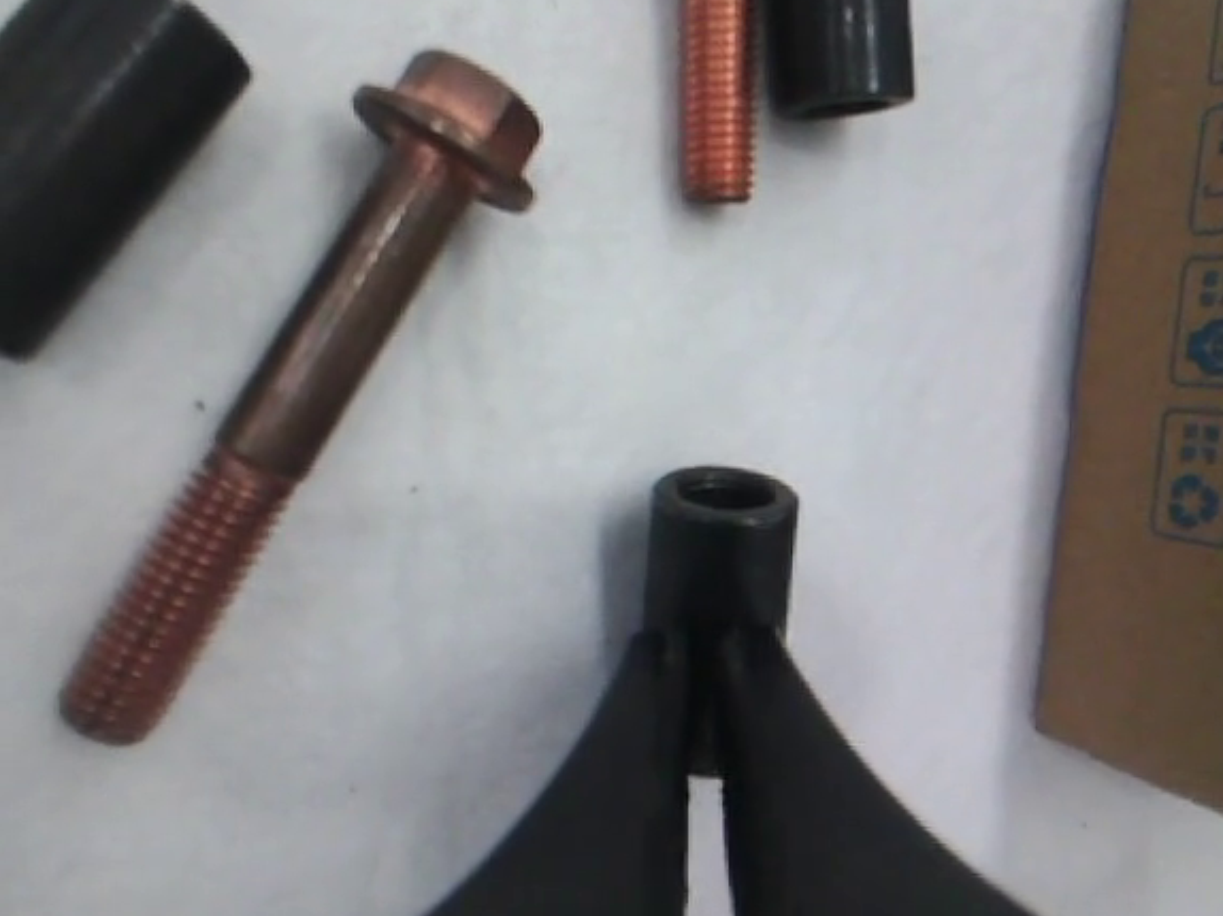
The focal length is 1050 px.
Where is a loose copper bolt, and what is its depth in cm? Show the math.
Position in the image: (318, 380)
Endpoints: (163, 714), (482, 68)
Size in the image = √((482 - 163)² + (714 - 68)²) = 720 px
Actual size ≈ 7.2 cm
Distance = focal length · actual size / size in the image = 1050 · 7.2 / 720 = 10.5 cm
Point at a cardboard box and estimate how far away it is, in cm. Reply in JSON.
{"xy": [1211, 358], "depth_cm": 14.6}
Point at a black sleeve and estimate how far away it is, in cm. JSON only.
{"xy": [723, 533], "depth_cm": 11.5}
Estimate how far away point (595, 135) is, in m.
0.128
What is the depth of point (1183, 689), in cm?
14.6
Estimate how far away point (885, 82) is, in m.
0.128
